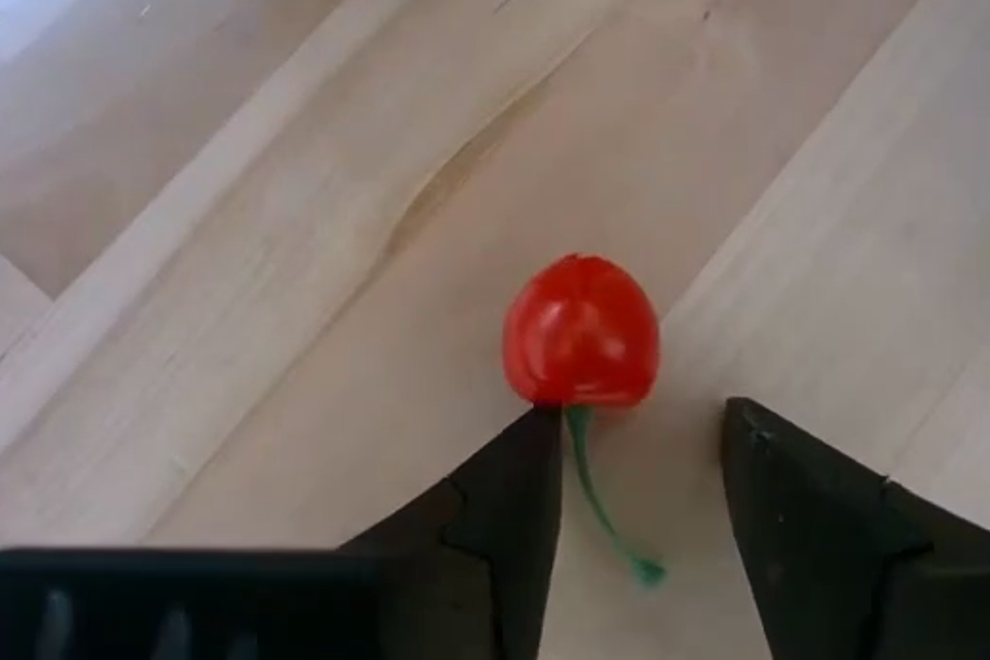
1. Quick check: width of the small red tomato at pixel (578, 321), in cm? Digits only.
2.2
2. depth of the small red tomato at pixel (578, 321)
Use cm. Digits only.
8.7
